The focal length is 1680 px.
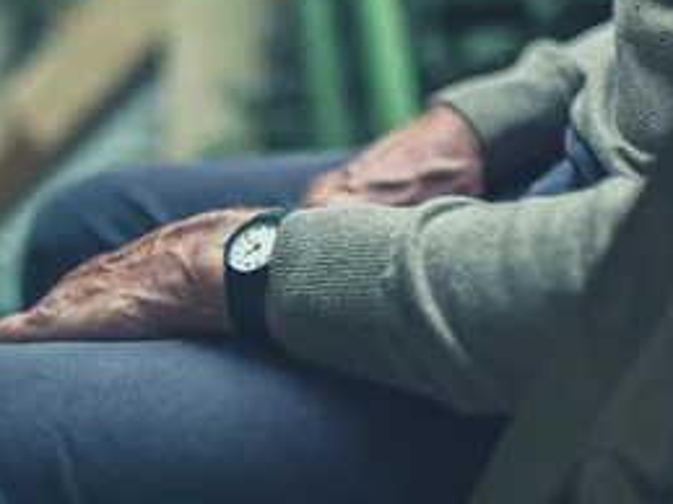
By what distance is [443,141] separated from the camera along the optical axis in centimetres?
146

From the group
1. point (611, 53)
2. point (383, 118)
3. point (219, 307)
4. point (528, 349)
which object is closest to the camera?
point (528, 349)

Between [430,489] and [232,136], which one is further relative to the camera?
[232,136]

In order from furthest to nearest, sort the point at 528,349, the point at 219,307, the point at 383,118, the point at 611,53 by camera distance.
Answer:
the point at 383,118, the point at 611,53, the point at 219,307, the point at 528,349

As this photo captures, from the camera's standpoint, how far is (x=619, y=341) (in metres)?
0.81

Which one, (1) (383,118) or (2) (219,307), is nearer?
(2) (219,307)

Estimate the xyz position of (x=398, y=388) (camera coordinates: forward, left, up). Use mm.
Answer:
(977, -36, -79)

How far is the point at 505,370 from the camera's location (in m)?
0.90

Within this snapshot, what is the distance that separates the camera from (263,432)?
98cm

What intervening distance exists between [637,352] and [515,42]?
1.89m

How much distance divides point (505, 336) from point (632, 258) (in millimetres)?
109

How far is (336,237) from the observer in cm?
99

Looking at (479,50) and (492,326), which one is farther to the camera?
(479,50)

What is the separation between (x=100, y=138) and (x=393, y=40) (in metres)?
0.88

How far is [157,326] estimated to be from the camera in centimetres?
110

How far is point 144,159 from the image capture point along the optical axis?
10.1ft

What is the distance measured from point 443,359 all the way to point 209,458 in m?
0.15

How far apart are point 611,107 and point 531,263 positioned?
0.37 m

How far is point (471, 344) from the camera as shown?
901 millimetres

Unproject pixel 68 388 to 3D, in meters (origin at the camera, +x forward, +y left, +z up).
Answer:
(1.01, 0.16, -0.08)

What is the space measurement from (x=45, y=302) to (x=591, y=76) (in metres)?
0.46

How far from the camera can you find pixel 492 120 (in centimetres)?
145

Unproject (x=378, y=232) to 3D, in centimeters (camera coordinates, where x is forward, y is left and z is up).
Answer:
(97, -2, 1)
